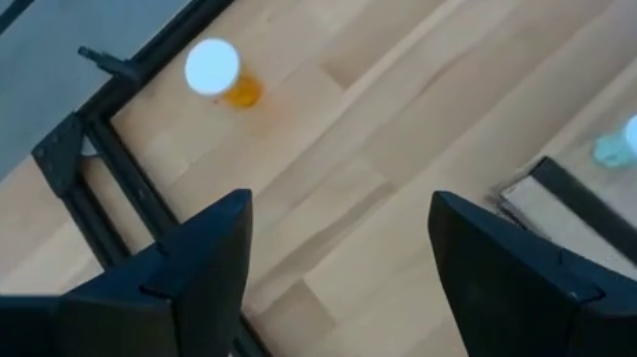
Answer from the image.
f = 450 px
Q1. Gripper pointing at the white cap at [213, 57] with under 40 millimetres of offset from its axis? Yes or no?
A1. no

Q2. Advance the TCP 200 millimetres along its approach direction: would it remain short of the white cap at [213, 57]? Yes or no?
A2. yes

